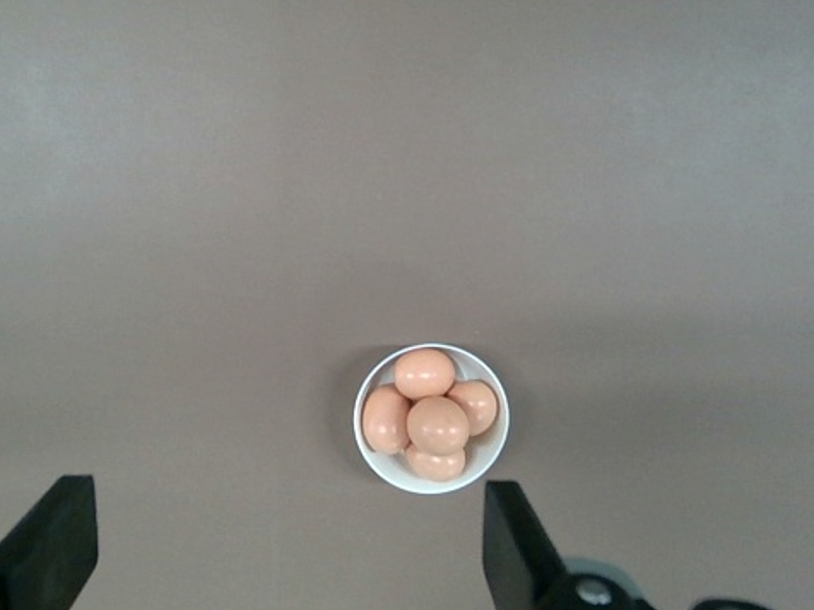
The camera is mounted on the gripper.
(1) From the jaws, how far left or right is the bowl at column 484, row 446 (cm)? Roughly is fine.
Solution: 13 centimetres to the right
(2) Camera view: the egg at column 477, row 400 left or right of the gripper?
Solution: Right
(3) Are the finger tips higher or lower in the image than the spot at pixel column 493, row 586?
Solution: Higher
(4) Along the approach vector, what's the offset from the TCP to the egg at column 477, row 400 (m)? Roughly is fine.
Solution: ~0.33 metres
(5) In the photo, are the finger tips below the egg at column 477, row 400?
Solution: Yes
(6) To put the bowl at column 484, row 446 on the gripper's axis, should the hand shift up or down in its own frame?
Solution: Down
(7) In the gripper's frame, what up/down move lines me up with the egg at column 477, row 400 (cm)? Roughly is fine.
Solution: 9 centimetres down
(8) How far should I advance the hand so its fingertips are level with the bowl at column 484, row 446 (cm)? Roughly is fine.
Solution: ~34 centimetres
